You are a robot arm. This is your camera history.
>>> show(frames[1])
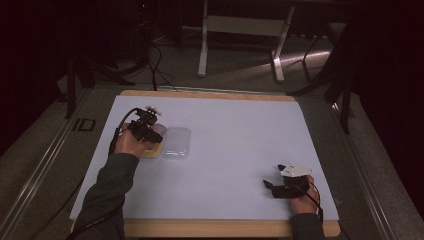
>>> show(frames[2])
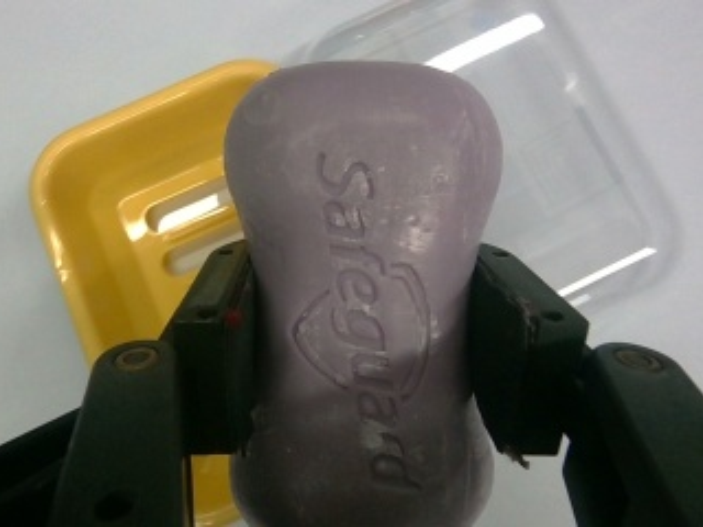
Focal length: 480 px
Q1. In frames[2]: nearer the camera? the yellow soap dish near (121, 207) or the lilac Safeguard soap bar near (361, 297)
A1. lilac Safeguard soap bar

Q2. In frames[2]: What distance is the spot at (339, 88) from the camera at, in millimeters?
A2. 72

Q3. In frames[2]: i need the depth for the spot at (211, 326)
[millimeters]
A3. 67

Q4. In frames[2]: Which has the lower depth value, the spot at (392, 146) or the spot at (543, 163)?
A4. spot at (392, 146)

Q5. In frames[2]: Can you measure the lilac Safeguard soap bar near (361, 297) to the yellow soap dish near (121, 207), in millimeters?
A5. 127

